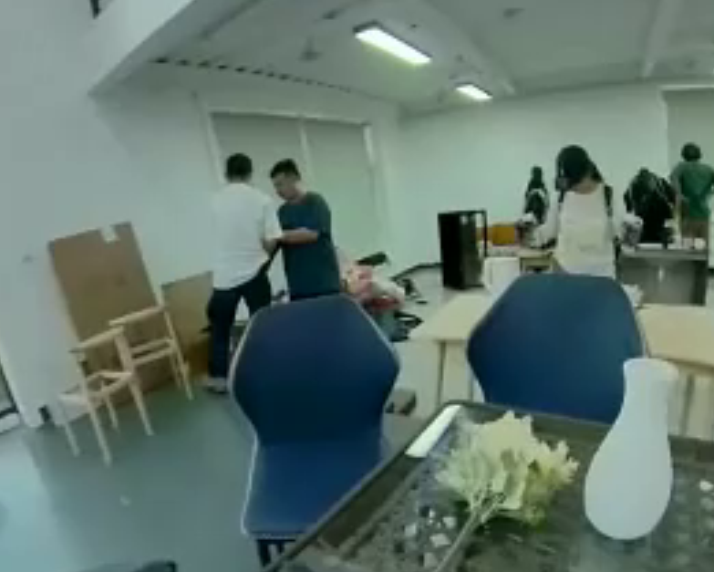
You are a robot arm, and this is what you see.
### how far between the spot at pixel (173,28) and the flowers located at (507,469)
approximately 292.4 cm

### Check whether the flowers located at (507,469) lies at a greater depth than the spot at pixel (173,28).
no

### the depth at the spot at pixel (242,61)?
approximately 393.3 cm

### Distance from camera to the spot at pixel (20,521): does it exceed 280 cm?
no

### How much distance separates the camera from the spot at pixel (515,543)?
approximately 46.8 cm

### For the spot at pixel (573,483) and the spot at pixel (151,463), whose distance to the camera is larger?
the spot at pixel (151,463)

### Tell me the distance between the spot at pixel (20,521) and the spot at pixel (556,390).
approximately 223.3 cm

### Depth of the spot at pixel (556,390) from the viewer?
approximately 102.6 cm

